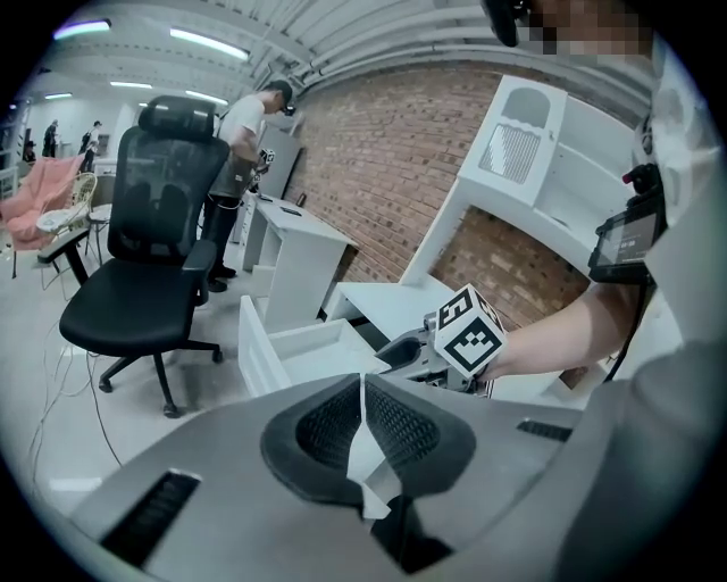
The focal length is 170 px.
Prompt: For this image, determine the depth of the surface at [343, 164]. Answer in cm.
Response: about 136.1 cm

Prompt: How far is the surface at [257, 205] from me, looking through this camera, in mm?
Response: about 1065 mm

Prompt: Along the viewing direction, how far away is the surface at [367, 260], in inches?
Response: about 49.0 in

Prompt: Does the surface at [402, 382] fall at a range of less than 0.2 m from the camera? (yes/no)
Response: yes

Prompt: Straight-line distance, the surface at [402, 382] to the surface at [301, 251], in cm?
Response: about 100.8 cm

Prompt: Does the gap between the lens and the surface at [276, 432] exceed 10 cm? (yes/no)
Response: no

